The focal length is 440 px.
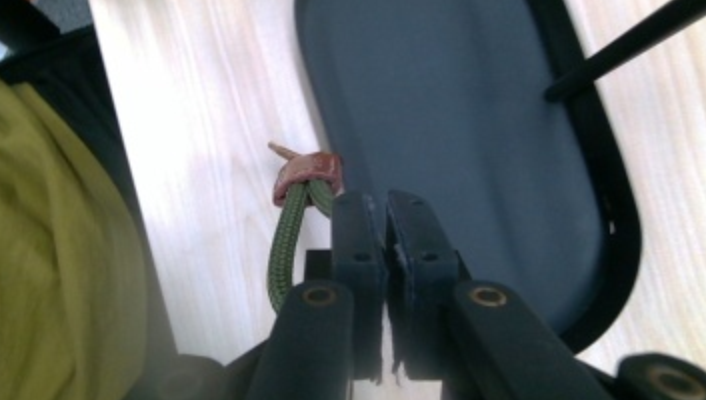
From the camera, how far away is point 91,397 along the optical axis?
34.0 cm

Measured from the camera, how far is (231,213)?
0.940 feet

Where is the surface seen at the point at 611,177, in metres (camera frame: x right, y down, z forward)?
(0.152, -0.014, 0.260)

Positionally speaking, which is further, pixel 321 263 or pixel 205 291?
pixel 205 291

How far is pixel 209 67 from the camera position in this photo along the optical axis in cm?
28.8

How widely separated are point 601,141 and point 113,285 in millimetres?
368

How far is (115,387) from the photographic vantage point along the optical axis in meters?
0.351

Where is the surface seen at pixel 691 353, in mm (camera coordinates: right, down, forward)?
(210, 95, 276)

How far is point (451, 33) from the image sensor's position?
28.2 cm

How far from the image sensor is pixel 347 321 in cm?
6.6

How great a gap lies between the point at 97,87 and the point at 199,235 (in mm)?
190

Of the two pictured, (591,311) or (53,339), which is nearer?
(591,311)

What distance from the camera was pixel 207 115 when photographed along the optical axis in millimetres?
288

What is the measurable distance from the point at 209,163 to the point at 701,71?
1.046 ft

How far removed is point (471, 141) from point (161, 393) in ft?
0.836

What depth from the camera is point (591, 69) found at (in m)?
0.225

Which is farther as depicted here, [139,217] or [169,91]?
[139,217]

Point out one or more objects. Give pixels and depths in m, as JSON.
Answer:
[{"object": "tray", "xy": [617, 231], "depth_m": 0.266}]
